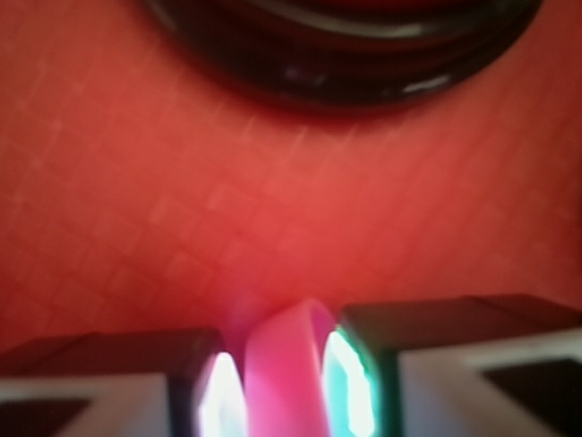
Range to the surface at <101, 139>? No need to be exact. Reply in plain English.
The depth is 66 mm.
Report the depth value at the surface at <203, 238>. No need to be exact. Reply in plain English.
69 mm, roughly.
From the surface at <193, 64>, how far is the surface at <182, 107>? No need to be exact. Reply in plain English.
roughly 8 mm
